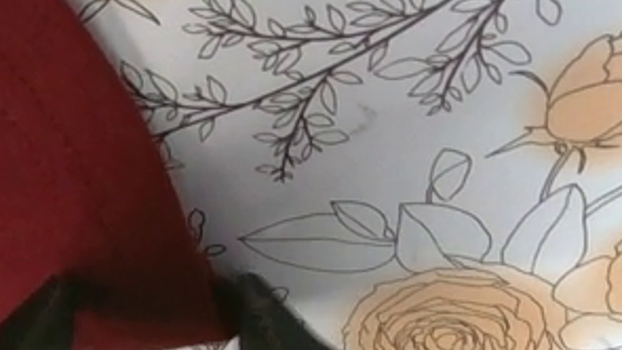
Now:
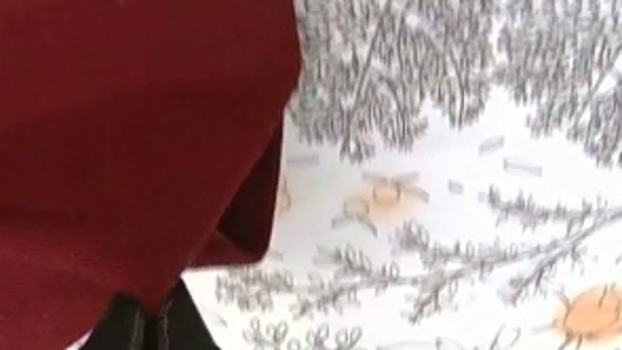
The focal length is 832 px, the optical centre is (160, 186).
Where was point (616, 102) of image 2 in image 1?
out of view
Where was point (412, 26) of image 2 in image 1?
out of view
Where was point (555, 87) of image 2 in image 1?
out of view
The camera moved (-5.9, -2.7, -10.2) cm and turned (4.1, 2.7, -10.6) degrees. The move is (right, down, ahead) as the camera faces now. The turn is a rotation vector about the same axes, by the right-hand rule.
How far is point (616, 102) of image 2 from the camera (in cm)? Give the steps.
Match in image 1: out of view, so can't triangulate
Depth ≈ 18.5 cm
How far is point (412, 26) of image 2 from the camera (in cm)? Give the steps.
Match in image 1: out of view, so can't triangulate
Depth ≈ 18.6 cm
